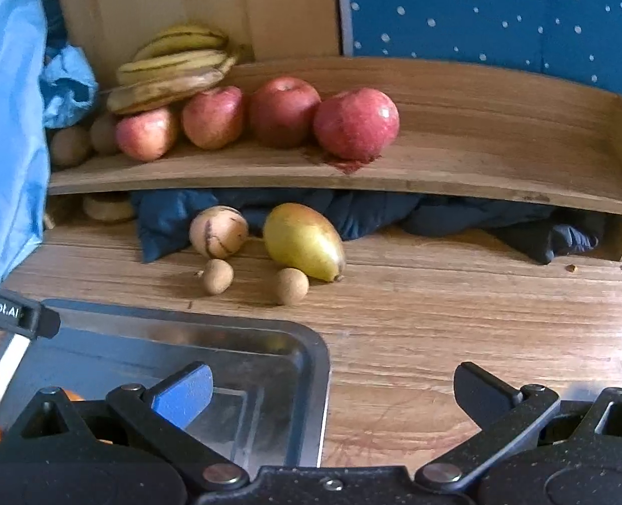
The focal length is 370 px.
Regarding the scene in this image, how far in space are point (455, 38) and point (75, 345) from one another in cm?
43.6

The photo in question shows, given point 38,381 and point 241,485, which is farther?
point 38,381

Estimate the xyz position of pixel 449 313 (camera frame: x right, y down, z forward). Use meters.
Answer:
(0.102, 0.044, 0.261)

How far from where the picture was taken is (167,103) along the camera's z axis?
317 millimetres

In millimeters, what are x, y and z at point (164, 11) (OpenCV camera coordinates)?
(-165, -269, 329)

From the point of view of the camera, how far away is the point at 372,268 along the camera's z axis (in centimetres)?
30.4

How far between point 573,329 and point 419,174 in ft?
0.57

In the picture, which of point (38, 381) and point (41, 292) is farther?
point (41, 292)

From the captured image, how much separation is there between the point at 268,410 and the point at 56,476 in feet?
0.61

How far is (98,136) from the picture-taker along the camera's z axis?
0.37 m

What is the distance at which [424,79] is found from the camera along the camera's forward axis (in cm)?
31.7

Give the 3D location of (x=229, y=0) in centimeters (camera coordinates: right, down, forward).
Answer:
(-8.6, -25.8, 31.3)

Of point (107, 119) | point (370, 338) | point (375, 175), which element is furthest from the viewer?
point (107, 119)

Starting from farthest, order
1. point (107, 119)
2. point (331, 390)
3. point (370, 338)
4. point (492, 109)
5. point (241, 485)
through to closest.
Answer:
point (107, 119) > point (492, 109) > point (370, 338) > point (331, 390) > point (241, 485)

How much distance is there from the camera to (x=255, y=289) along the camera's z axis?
0.988 feet

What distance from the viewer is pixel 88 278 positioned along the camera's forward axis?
335mm

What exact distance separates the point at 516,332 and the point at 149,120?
366mm

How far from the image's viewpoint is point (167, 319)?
0.27 m

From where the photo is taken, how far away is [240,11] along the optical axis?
320 millimetres

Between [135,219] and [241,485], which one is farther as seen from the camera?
[135,219]

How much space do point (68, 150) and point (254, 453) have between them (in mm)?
393

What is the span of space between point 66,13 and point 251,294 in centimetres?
44.0

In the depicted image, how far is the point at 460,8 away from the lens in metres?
0.27
